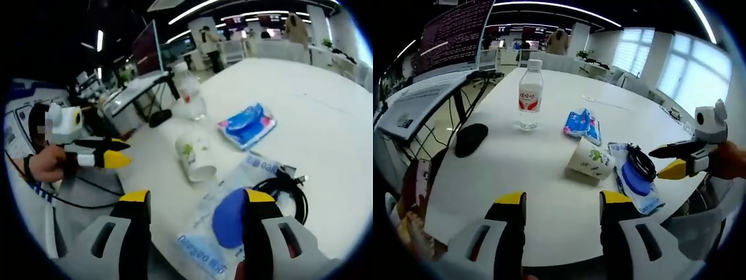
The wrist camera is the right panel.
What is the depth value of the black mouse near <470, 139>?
21.6 centimetres or so.
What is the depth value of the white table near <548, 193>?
20.0 centimetres or so.
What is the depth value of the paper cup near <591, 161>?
21.1 centimetres or so.
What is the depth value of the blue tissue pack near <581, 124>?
36.6 centimetres or so.
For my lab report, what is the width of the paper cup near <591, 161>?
It measures about 5.5 centimetres.
